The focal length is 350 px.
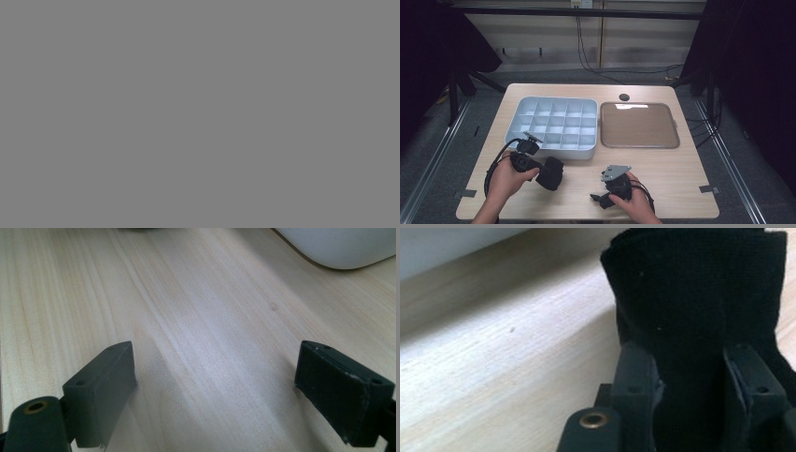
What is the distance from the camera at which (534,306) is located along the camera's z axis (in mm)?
166

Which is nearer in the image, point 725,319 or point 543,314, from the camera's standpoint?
point 725,319

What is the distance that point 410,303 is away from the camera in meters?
0.157

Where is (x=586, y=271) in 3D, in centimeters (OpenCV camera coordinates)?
(-0.5, -3.3, 17.1)

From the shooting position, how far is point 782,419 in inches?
2.63

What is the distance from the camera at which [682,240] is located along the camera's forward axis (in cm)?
8.4

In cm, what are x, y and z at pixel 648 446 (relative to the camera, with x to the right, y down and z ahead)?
(1.1, 2.4, 7.6)

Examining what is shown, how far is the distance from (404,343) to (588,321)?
0.077 m

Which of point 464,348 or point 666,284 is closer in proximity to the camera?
point 666,284

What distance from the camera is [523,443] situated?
161 millimetres

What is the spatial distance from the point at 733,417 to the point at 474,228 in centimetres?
10.7

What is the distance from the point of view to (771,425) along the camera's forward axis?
0.234ft

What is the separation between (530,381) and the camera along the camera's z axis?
0.537 ft

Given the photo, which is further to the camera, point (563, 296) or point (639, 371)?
point (563, 296)

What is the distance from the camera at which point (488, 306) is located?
16.2 cm

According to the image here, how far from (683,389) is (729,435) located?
1.8 cm

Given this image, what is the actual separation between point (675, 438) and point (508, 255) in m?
0.114

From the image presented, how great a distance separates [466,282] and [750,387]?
131 mm

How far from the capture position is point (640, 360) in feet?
0.298

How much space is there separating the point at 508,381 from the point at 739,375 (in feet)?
0.362

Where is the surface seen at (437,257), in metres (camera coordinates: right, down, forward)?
(-0.061, -0.032, 0.143)

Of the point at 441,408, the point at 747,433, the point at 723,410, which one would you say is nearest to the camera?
the point at 747,433

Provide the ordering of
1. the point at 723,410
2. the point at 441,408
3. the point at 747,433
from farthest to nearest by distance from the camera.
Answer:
the point at 441,408 > the point at 723,410 > the point at 747,433
